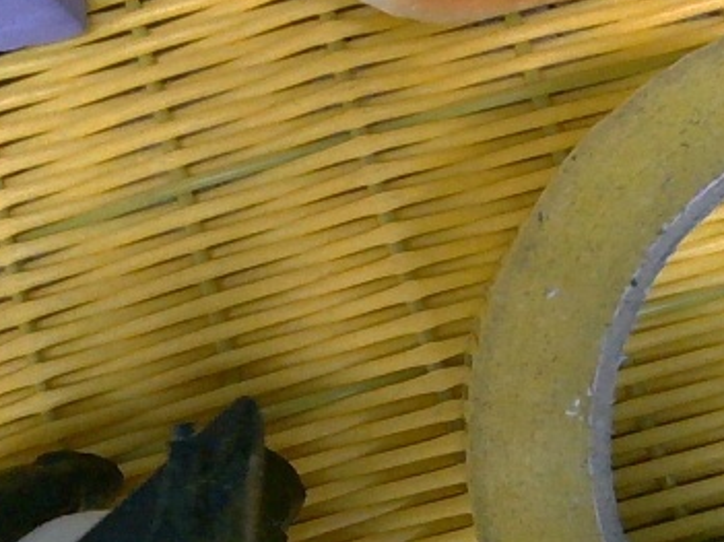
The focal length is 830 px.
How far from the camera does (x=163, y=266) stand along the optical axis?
0.506ft

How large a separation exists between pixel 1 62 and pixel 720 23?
13.3cm

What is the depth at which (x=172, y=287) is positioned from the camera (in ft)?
0.498

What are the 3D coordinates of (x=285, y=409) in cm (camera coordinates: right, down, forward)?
(-1.3, 2.5, 14.8)

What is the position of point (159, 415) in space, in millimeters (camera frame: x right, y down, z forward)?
(-36, 26, 150)

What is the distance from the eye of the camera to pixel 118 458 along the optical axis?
15.0cm

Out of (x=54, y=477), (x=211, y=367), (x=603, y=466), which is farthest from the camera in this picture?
(x=211, y=367)

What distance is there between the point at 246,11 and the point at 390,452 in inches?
3.34

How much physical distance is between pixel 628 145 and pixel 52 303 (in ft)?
0.348

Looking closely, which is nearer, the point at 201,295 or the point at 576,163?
the point at 576,163

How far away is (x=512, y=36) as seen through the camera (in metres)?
0.149

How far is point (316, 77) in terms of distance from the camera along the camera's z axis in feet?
0.498

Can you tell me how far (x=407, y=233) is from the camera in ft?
0.485

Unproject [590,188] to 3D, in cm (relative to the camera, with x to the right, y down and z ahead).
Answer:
(2.7, -1.0, 9.7)

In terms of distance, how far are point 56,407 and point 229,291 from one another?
0.123ft

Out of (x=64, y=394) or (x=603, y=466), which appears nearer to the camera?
(x=603, y=466)

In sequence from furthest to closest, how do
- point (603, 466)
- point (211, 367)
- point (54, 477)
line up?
point (211, 367)
point (54, 477)
point (603, 466)

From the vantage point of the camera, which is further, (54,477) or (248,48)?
(248,48)

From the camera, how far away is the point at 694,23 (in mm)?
146

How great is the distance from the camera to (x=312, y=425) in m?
0.147

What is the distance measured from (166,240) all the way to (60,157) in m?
0.025

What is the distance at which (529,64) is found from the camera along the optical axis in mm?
148
